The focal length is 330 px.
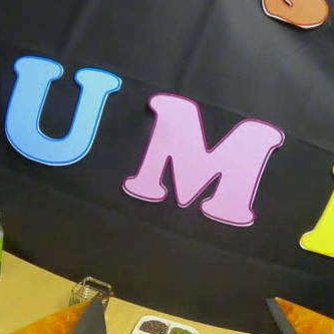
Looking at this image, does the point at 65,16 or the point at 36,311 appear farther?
the point at 65,16

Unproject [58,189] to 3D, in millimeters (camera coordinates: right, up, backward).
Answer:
(-293, -67, -853)

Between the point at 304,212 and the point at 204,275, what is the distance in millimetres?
321

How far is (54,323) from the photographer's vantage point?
11.8 cm

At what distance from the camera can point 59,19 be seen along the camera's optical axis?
0.817 metres

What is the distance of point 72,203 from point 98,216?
0.082 metres

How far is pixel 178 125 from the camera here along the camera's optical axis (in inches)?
31.25

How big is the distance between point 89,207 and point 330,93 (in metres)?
0.709

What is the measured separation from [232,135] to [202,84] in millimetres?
163

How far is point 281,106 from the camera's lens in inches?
30.02

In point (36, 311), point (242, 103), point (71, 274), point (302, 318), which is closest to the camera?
point (302, 318)

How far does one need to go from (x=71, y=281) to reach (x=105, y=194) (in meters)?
0.322

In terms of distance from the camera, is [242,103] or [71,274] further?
[71,274]

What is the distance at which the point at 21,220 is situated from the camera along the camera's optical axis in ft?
2.887

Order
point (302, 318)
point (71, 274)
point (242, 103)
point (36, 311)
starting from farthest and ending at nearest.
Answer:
point (71, 274), point (242, 103), point (36, 311), point (302, 318)

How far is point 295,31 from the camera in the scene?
73.8cm

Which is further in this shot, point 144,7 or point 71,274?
point 71,274

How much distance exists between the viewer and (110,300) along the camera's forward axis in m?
0.785

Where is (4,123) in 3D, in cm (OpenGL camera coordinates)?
(-47.1, 14.3, -86.3)

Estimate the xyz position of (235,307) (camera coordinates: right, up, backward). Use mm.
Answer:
(182, -444, -815)

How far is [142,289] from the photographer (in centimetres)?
84.2

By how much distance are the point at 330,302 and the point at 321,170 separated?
0.447m

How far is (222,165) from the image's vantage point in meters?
0.789
